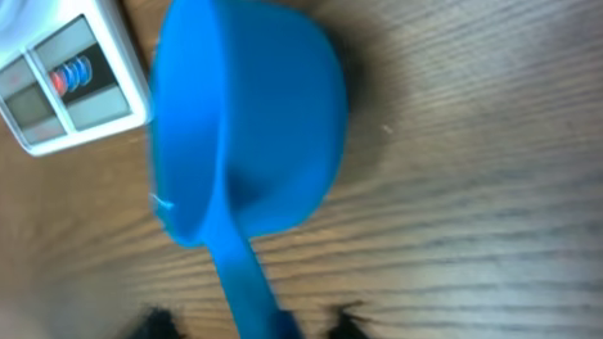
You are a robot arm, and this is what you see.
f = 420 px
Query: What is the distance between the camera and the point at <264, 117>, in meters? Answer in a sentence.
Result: The range from the camera to the point at <264, 117> is 0.114 meters.
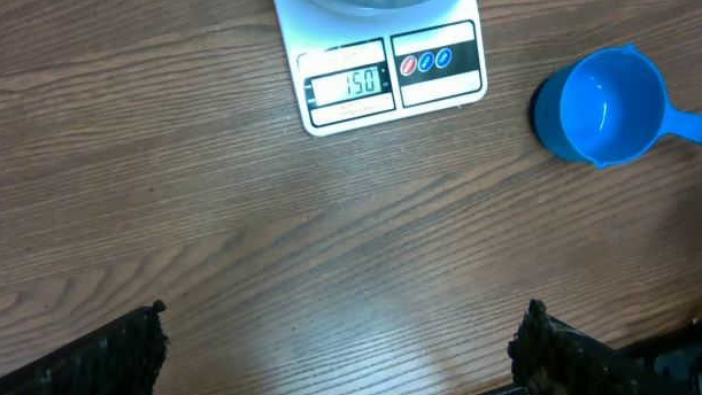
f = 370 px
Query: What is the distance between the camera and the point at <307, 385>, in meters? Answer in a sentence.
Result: The range from the camera to the point at <307, 385> is 0.328 meters.
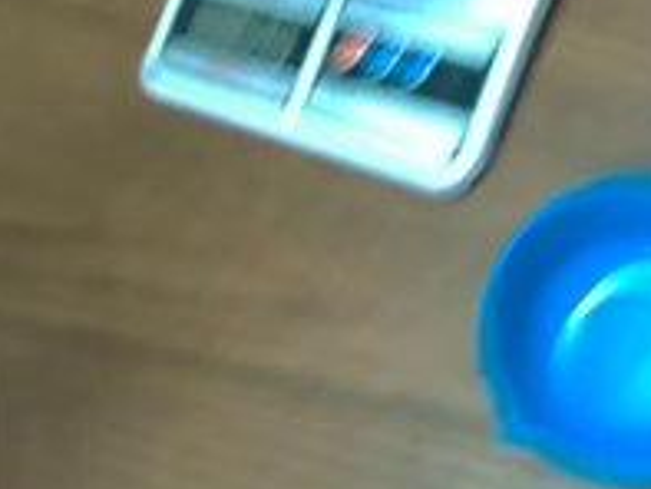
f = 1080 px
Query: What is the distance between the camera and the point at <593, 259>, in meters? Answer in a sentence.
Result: The range from the camera to the point at <593, 259> is 0.337 meters.
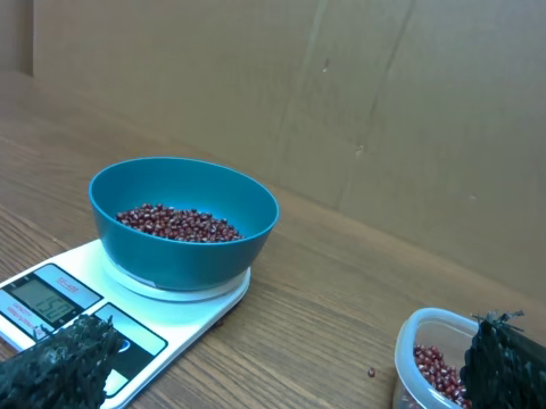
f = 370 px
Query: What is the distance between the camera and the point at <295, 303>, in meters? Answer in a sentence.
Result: The range from the camera to the point at <295, 303> is 0.403 meters.
